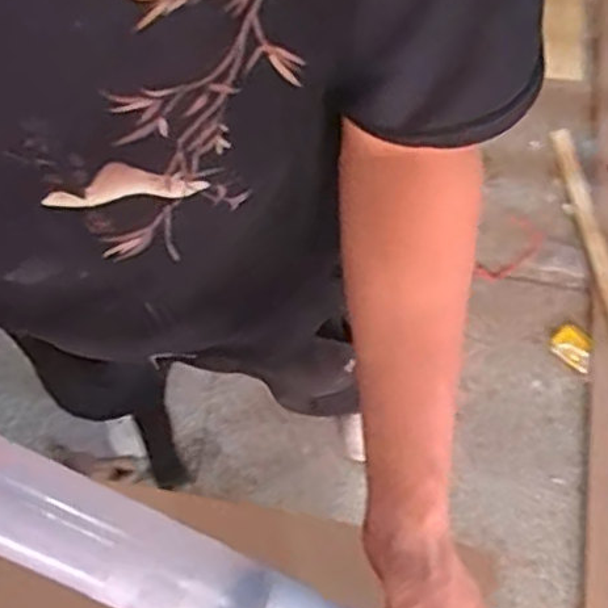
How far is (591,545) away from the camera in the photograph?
1.43 m

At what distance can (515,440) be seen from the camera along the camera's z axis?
150.2 cm

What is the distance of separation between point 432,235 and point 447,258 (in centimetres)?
1.6

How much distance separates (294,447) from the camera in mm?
1527

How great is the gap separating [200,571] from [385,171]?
0.25 m

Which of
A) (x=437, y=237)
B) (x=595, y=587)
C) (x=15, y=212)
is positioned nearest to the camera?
(x=15, y=212)

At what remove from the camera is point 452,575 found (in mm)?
459

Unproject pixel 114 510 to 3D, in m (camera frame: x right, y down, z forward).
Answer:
(-0.105, 0.114, 0.432)

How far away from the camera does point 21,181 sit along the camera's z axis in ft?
1.05

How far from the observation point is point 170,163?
0.32 metres

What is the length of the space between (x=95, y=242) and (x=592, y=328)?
132.8 centimetres

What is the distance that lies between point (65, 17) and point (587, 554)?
1437mm

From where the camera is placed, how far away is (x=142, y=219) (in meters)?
0.36

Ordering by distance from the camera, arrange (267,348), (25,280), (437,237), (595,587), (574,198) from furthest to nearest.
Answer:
1. (574,198)
2. (595,587)
3. (267,348)
4. (437,237)
5. (25,280)

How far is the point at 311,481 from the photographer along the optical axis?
150.7 cm

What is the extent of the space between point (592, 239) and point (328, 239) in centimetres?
116.2

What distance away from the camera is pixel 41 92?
267 mm

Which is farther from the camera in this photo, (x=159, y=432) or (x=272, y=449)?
(x=272, y=449)

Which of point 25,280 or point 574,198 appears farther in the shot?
point 574,198

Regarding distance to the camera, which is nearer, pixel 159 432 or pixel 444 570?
pixel 444 570

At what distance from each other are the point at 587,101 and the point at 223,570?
154.1 cm

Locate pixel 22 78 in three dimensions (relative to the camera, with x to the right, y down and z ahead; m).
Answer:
(-0.094, -0.076, 0.264)

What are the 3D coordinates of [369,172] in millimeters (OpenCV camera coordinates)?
(39, -78, 460)
